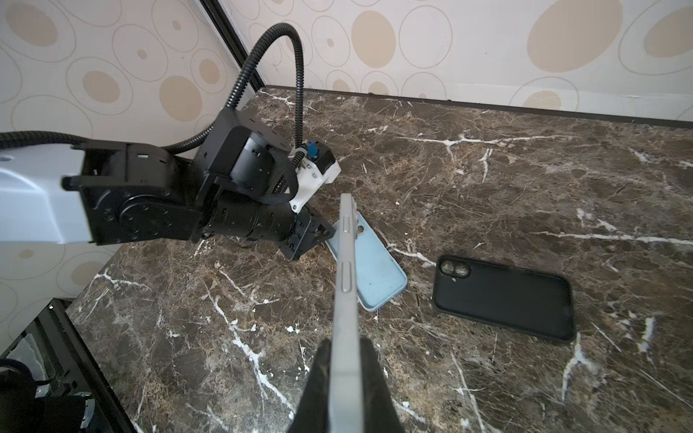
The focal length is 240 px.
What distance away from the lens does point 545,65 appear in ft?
1.33

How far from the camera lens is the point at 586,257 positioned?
0.30 m

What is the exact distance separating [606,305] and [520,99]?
0.36m

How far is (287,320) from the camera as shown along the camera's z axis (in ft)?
1.21

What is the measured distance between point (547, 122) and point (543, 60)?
0.10 metres

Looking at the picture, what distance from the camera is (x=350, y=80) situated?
2.042 ft

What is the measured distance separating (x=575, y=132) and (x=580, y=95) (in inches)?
3.00

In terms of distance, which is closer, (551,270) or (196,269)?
(551,270)

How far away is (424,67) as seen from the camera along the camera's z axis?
50.7 cm

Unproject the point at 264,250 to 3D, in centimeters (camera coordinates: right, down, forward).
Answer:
(-15.1, 6.1, 44.5)

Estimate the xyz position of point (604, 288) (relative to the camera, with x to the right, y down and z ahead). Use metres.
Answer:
(0.299, 0.080, 0.281)

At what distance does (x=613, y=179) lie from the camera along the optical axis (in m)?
0.34

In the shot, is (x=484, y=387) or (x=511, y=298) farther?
(x=511, y=298)

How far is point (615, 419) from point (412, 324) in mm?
197

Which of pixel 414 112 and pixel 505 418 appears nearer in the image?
pixel 505 418

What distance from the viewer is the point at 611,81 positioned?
377mm

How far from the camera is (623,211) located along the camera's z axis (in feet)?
1.03
